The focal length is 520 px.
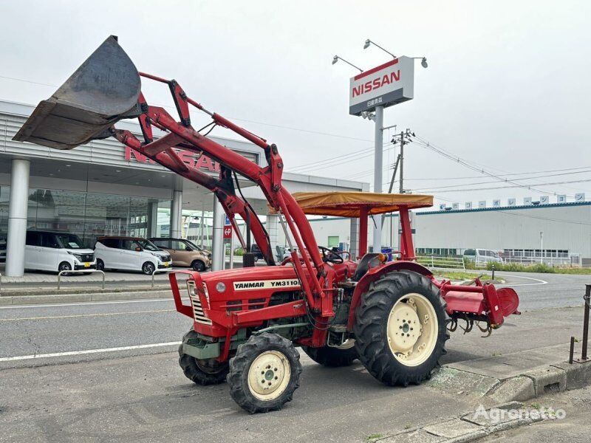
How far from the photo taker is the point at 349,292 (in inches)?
244

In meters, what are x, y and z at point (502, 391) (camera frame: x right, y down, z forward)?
(2.15, 1.77, 5.36)

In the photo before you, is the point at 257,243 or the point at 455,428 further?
the point at 257,243

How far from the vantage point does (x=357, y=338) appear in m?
5.66

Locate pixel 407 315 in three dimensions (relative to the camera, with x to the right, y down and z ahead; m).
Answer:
(1.33, 1.12, 6.12)

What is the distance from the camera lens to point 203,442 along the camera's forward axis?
4.22 m

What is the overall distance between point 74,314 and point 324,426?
27.8ft

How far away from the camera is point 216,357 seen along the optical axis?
17.7ft

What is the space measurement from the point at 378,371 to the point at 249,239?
210 cm

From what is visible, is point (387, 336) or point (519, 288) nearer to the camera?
point (387, 336)

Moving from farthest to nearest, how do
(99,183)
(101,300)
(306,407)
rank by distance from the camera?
(99,183), (101,300), (306,407)

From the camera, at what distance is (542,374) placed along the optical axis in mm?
5703

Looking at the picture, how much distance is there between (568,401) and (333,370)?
2.69 metres

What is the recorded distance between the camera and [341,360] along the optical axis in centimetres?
682

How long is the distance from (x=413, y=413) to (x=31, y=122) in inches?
174

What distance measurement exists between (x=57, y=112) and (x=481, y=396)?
489 cm

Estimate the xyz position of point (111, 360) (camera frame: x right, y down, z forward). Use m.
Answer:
(-2.56, 1.94, 7.19)

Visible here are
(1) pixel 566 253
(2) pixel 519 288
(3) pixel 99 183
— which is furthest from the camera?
(1) pixel 566 253

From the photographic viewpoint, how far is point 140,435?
4.38 meters

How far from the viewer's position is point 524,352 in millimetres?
7008

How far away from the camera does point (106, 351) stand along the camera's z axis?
7738 millimetres

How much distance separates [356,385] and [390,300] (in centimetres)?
113

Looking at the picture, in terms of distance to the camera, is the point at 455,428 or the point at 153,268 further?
the point at 153,268
